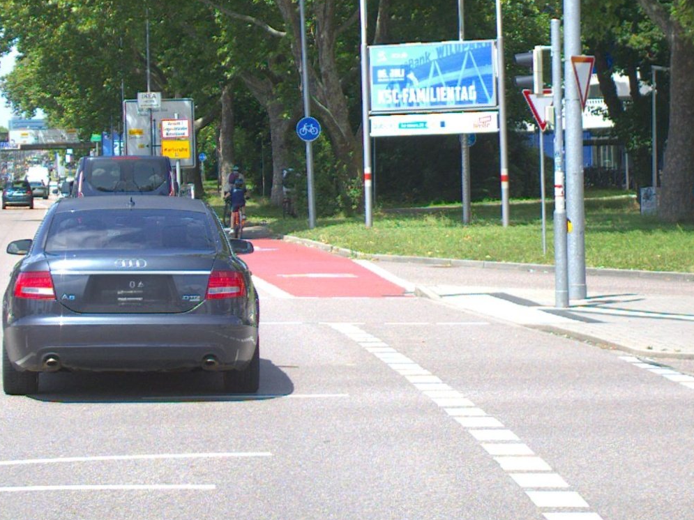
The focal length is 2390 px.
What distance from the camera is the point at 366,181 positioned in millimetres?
66610

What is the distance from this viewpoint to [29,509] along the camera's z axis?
36.1 feet

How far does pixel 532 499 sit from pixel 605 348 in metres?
10.3

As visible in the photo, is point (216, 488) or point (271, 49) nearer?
point (216, 488)

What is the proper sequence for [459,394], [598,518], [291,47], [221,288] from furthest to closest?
[291,47] → [459,394] → [221,288] → [598,518]

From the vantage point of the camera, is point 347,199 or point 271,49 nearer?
point 347,199

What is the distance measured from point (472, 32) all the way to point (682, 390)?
4989 cm

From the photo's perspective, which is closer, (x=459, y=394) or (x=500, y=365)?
(x=459, y=394)

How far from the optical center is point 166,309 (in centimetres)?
1587

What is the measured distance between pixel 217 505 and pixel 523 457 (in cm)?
251

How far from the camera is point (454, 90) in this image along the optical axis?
182 ft

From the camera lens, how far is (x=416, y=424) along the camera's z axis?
589 inches

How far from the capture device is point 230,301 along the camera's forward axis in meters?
16.0

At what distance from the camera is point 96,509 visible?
433 inches

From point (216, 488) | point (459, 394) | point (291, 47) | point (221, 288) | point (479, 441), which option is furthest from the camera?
point (291, 47)

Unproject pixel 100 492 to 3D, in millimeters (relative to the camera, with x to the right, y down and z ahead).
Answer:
(-1199, 1126, 11629)

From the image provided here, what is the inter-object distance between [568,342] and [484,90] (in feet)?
107

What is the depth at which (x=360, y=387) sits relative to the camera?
1779cm

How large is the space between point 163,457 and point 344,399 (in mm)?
3792

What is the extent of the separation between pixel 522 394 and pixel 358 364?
3.10 meters

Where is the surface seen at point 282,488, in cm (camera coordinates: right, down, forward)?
(-31, 111, 1171)

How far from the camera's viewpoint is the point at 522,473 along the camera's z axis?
12399 millimetres

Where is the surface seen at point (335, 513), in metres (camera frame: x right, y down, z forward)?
(-0.05, 1.15, 10.98)
